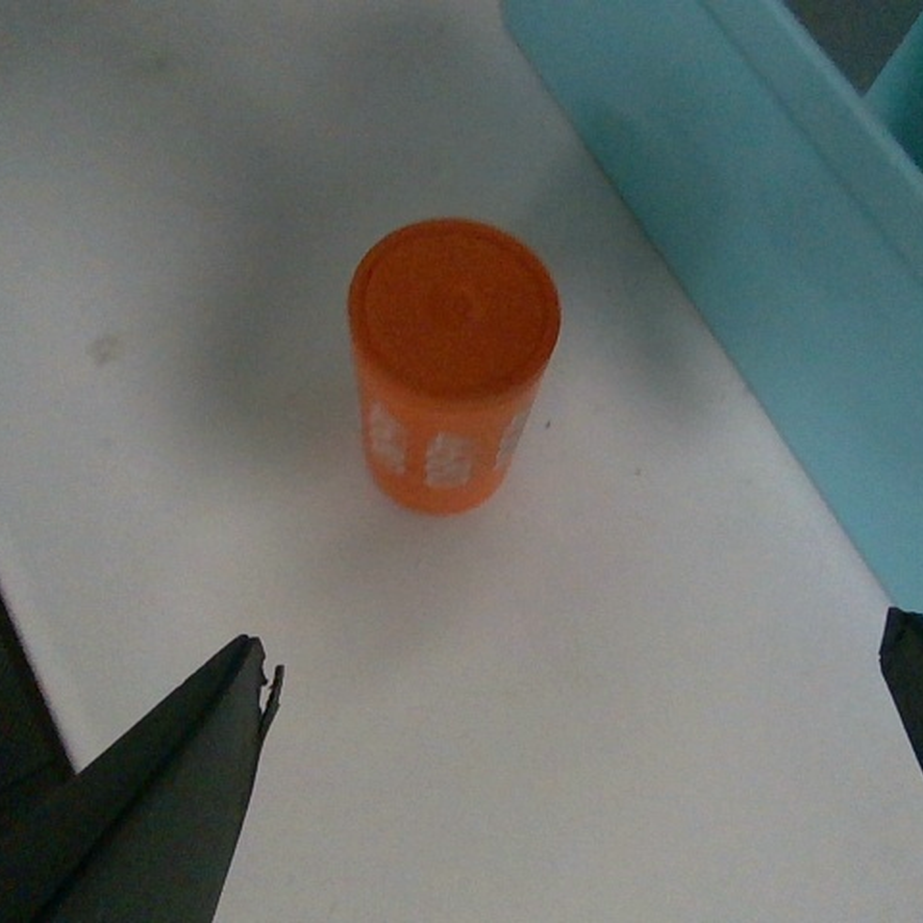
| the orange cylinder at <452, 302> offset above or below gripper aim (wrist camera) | Up by 0.7 inches |
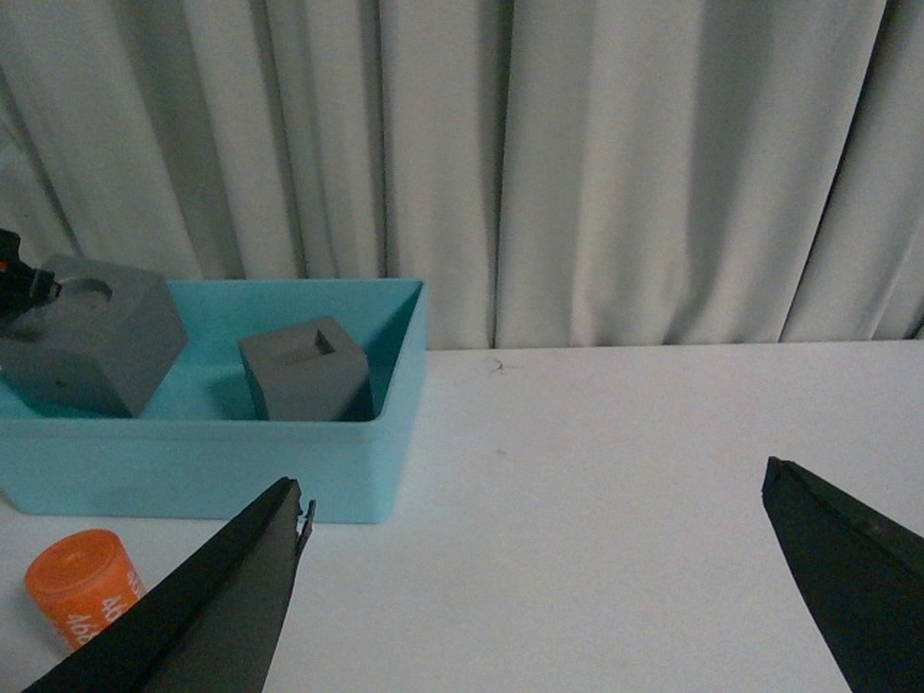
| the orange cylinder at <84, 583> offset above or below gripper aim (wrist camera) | Down by 7.4 inches |
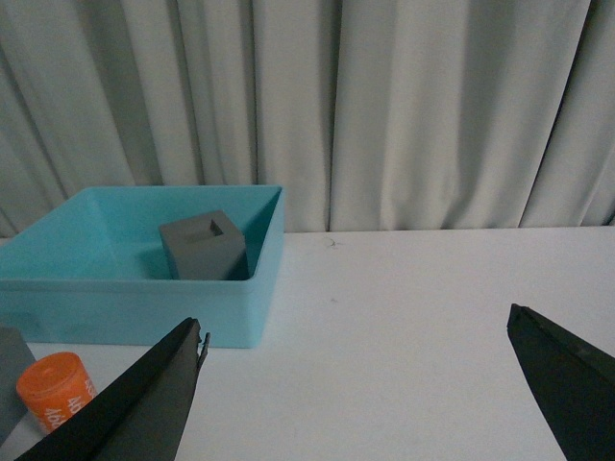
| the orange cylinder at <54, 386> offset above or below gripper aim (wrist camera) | Down by 7.4 inches |
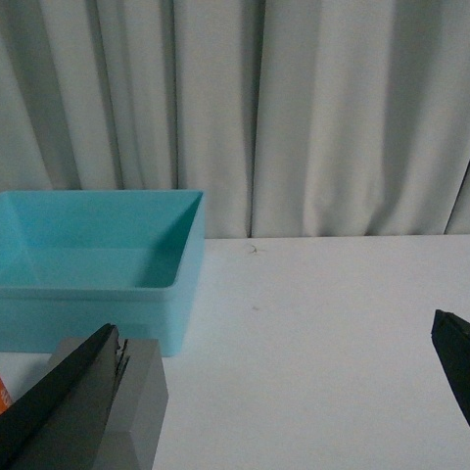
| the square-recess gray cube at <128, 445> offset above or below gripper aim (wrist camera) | Down by 7.8 inches |
